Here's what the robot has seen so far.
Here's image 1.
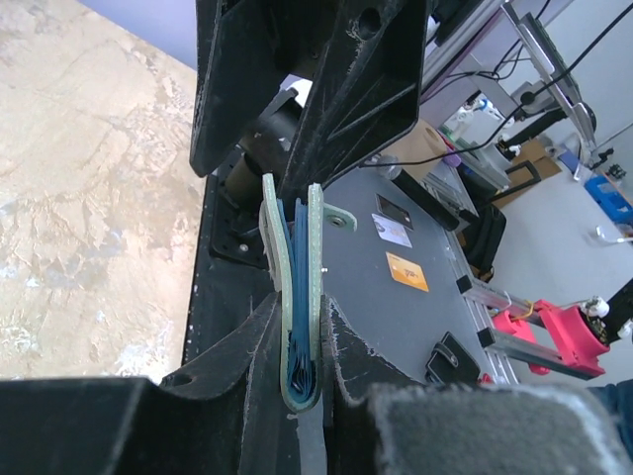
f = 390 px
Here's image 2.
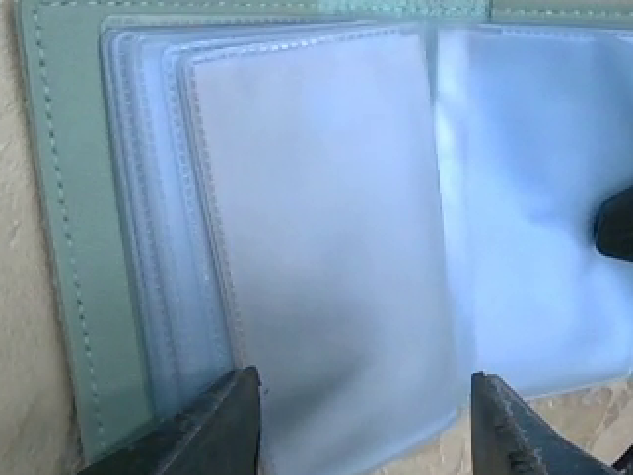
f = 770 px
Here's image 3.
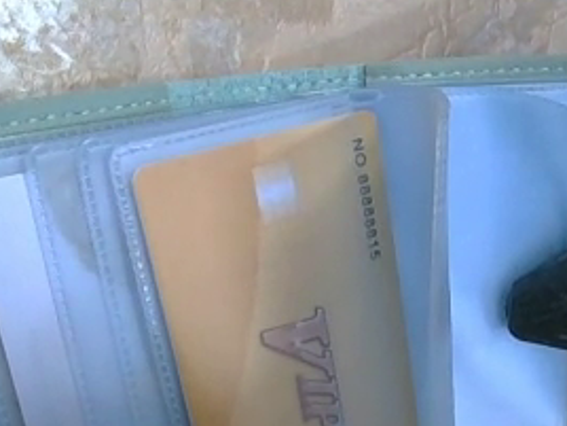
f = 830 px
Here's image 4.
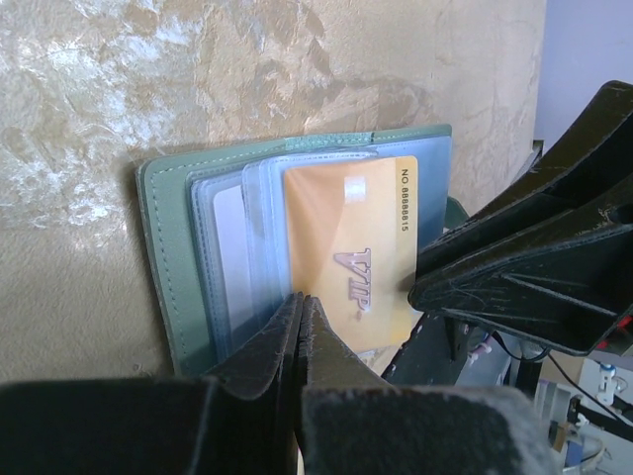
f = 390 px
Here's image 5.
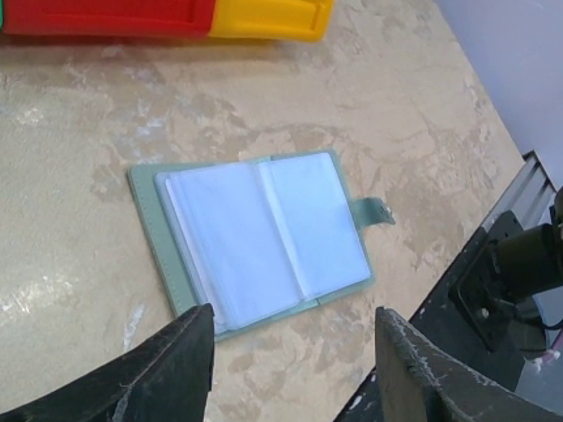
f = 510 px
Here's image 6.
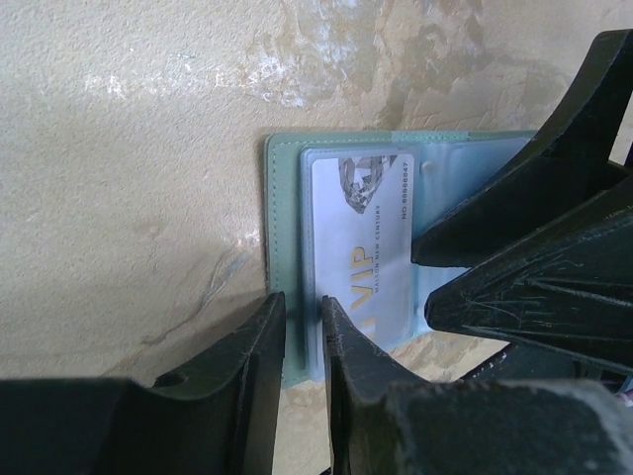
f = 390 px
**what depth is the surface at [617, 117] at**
I'd estimate 15.0 centimeters.

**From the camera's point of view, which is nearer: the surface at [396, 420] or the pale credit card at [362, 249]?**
Looks like the surface at [396, 420].

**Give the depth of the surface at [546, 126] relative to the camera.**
Roughly 16.5 centimeters.

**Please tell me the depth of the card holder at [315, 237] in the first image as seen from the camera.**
About 12.8 centimeters from the camera.

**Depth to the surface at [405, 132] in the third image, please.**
Close to 17.4 centimeters.

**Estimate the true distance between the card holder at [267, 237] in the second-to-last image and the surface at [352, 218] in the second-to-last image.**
That's roughly 7.7 centimeters.

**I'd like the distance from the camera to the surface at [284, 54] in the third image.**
Somewhere near 17.4 centimeters.

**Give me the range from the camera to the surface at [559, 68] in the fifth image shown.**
It's about 66.2 centimeters away.

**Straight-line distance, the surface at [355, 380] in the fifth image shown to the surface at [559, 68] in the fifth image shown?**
My estimate is 55.5 centimeters.

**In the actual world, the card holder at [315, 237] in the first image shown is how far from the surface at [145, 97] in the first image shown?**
Looks like 48.0 centimeters.

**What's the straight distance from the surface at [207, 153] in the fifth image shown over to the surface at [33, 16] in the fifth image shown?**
11.8 centimeters

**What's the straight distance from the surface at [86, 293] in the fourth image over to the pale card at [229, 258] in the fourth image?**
~3.9 centimeters

